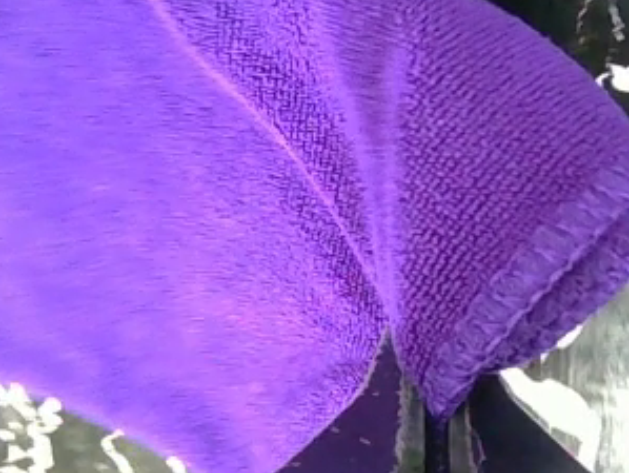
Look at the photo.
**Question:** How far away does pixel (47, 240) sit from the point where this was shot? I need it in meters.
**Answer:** about 0.224 m

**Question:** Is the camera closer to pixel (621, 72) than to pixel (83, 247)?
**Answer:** yes

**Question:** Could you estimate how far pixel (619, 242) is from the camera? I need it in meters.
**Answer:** about 0.118 m

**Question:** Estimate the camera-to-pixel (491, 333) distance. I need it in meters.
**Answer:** about 0.110 m

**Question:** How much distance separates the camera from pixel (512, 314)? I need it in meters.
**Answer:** about 0.109 m

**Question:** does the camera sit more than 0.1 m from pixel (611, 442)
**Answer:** yes

